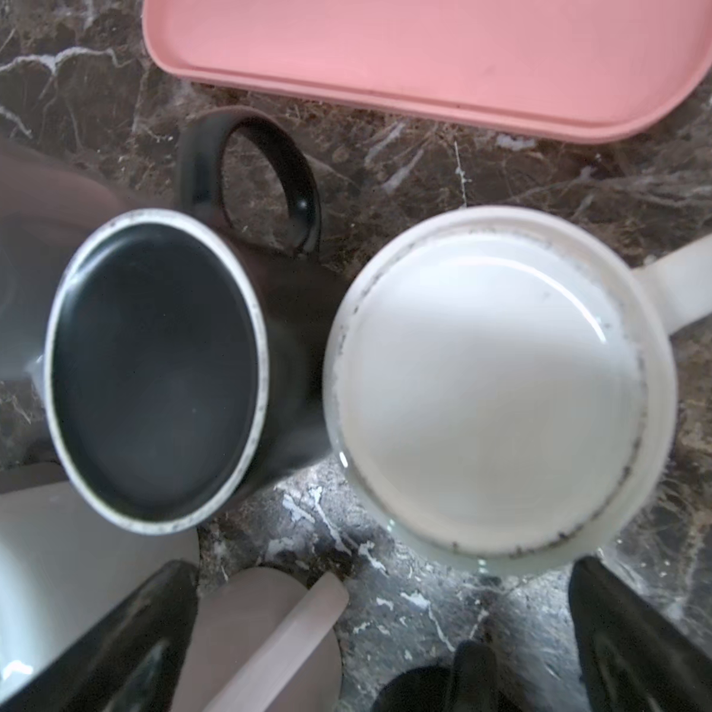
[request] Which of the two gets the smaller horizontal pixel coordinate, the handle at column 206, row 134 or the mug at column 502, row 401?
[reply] the handle
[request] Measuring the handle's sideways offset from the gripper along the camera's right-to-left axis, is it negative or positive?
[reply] positive
